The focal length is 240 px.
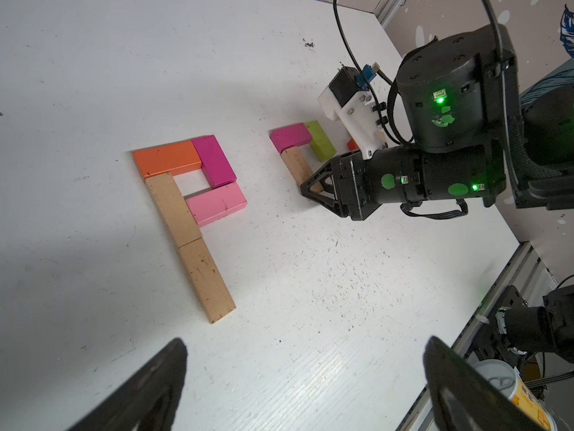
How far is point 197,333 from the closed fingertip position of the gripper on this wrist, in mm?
175

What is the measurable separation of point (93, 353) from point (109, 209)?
11.6 cm

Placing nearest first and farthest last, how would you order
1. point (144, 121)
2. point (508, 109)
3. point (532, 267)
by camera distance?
point (508, 109) → point (144, 121) → point (532, 267)

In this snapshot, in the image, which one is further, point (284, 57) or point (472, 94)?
point (284, 57)

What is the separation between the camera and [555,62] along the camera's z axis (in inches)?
17.32

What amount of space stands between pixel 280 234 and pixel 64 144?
231 mm

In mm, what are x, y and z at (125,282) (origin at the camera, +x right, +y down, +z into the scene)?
(-144, 56, 229)

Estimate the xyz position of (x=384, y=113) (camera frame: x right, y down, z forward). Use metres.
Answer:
(0.110, -0.108, 0.263)

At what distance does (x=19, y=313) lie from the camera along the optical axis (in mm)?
197

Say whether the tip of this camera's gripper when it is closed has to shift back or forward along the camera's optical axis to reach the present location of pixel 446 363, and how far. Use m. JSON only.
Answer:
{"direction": "back", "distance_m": 0.018}

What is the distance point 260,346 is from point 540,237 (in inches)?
28.11

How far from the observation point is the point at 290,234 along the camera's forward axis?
1.021ft

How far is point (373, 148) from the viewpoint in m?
0.257

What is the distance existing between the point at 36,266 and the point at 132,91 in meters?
0.197

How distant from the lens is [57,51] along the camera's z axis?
0.917ft

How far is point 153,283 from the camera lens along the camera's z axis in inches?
9.32

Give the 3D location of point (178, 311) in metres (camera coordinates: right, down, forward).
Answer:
(-0.101, 0.084, 0.236)

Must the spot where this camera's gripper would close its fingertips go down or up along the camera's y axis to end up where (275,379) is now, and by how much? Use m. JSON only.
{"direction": "down", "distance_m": 0.104}

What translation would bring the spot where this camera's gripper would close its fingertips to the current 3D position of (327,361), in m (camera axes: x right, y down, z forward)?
(0.039, 0.105, 0.175)

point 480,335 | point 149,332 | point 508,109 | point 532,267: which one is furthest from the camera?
point 532,267

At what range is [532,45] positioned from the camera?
462 mm

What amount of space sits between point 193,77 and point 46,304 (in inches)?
11.24

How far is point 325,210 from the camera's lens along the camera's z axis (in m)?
0.348

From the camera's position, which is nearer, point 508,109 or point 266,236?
point 508,109

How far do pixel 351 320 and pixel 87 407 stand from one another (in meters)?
0.252

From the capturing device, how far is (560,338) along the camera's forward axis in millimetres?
315

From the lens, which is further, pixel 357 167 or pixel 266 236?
pixel 266 236
